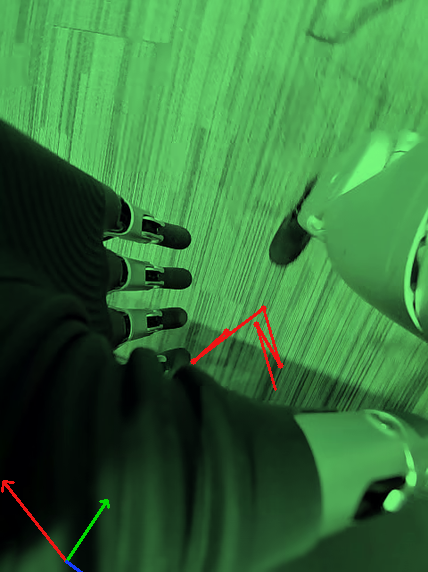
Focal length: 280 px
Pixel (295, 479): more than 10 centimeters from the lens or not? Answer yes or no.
no
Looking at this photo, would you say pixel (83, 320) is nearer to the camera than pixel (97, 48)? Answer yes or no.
yes
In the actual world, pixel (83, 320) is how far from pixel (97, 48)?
~76.1 centimeters
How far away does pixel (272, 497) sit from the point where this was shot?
5.6 centimeters.
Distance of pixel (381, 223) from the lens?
Somewhere near 15.9 centimeters.
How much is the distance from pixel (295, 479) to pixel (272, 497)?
Estimated: 0.7 centimeters.
